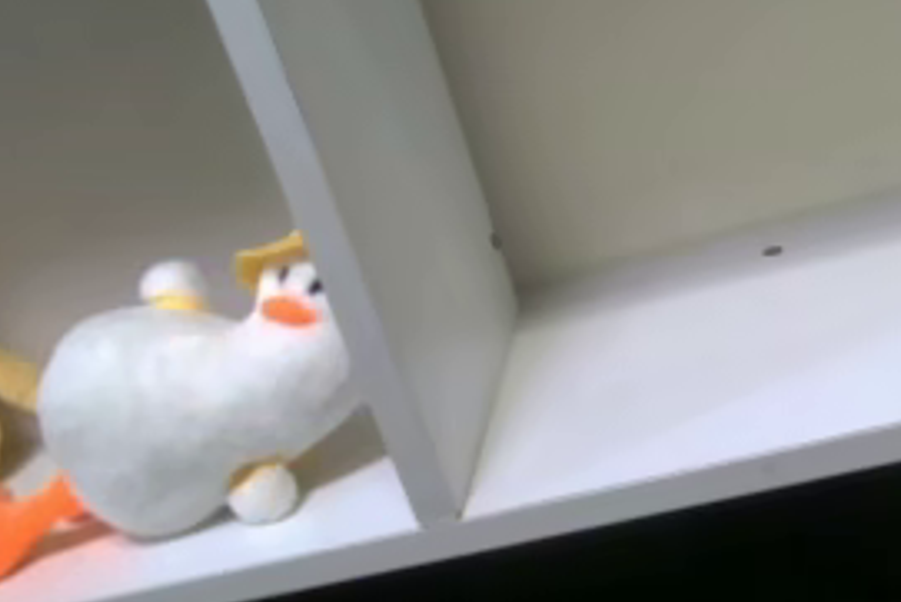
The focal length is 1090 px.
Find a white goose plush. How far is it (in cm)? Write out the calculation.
Position in the image: (191, 397)
Edge pixels: (111, 313), (162, 536)
Size in the image = sqrt((162 - 111)^2 + (536 - 313)^2) = 229 px
Actual size: about 7.4 cm
Distance from the camera = focal length * actual size / size in the image = 1090 * 7.4 / 229 = 35.2 cm
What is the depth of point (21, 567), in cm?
37.4
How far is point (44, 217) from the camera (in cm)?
44.3
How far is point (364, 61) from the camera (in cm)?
33.0
